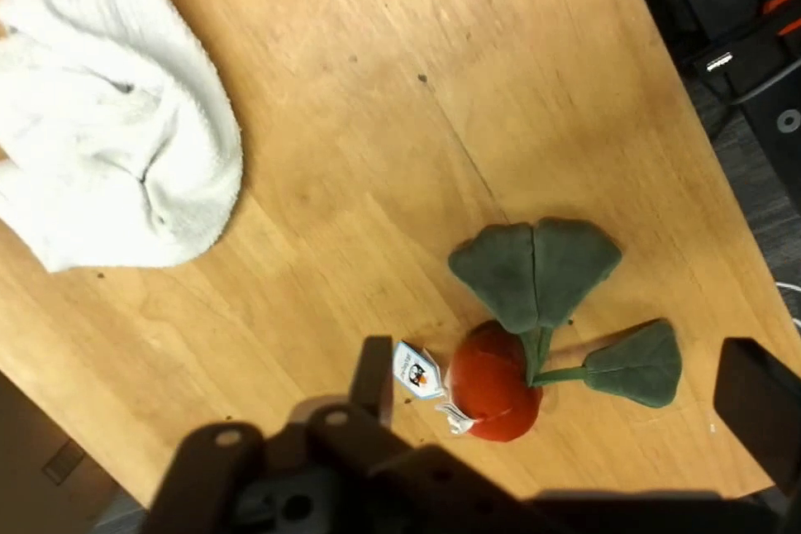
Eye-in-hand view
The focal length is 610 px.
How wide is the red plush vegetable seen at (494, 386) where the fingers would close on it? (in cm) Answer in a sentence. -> Edge to edge, the red plush vegetable seen at (494, 386) spans 5.6 centimeters.
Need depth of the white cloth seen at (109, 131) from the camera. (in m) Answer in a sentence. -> From where the picture was taken, the white cloth seen at (109, 131) is about 0.398 meters away.
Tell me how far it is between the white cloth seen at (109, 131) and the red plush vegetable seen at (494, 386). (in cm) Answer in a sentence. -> distance from the white cloth seen at (109, 131) to the red plush vegetable seen at (494, 386) is roughly 30.6 centimeters
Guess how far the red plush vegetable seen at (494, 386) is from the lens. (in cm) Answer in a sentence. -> The depth of the red plush vegetable seen at (494, 386) is 41.2 centimeters.
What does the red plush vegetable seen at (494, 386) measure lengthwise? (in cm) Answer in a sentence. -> End to end, the red plush vegetable seen at (494, 386) spans about 8.2 centimeters.
